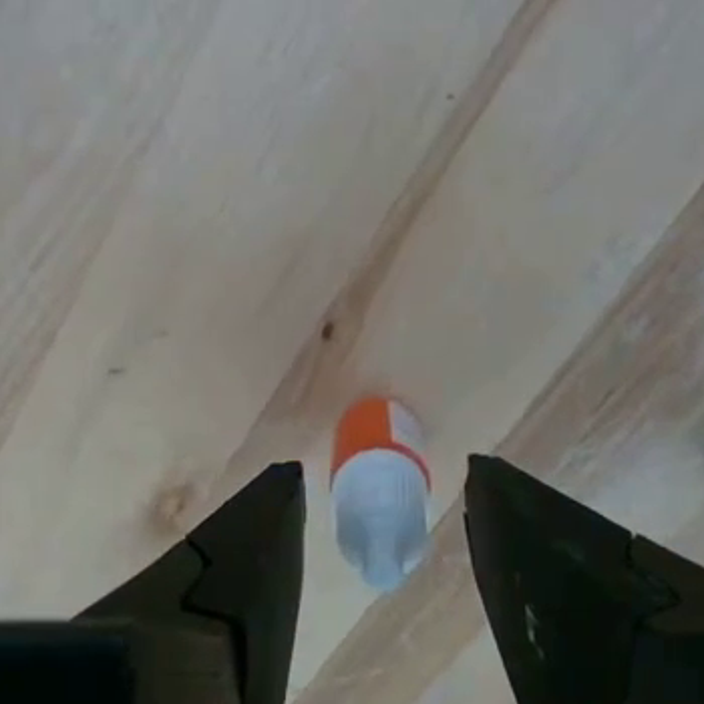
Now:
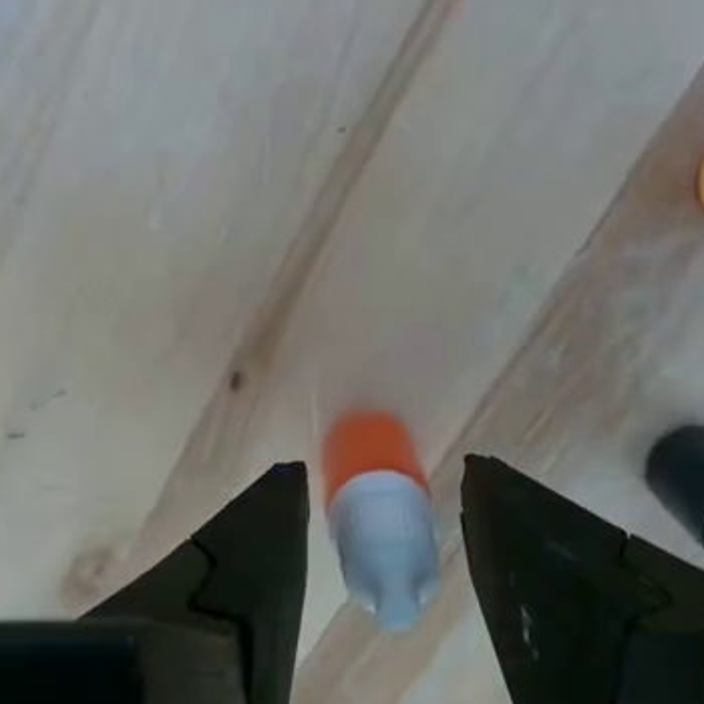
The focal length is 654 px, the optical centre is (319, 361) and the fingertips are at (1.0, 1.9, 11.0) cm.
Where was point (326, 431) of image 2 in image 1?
[408, 391]
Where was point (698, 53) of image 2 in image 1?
out of view
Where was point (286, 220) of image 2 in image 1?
[390, 180]
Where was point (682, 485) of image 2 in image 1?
out of view
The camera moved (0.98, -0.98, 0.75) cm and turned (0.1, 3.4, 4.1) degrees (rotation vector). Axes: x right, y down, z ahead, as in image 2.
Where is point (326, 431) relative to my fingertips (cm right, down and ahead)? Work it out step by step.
Match in image 1: (408, 391)
Lens distortion: small
With the camera's turn undone = (408, 391) rotated by (-0.1, -3.4, -4.1) degrees = (371, 387)
Parallax in x = 371 - 326 = 45 px
Pixels from centre = 371 - 319 = 52 px
Depth = (focal length * move right - pixels from centre * move ahead) / parallax = (654 * 0.98 - 52 * 0.75) / 45 = (640.92 - 39) / 45 = 601.92 / 45 = 13.4 cm
Right of the camera = (x - centre x) * depth / focal length = (326 - 319) * 13.4 / 654 = 0.1 cm
Down from the camera = (y - centre y) * depth / focal length = (431 - 361) * 13.4 / 654 = 1.4 cm
Offset = (right, down, depth) - fingertips = (0.1, 1.4, 13.4) - (1.0, 1.9, 11.0) = (-0.9, -0.5, 2.4) cm
Would closing now pinch that exact spot? no
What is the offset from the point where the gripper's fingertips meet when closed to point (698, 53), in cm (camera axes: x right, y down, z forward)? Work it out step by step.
Match in image 1: out of view, so can't triangulate
Depth by eye ≈ 11.4 cm
Right of the camera ≈ 6.7 cm
Down from the camera ≈ -5.5 cm
Offset = (right, down, depth) - fingertips = (6.7, -5.5, 11.4) - (1.0, 1.9, 11.0) = (5.7, -7.4, 0.4) cm
Would closing now pinch that exact spot? no
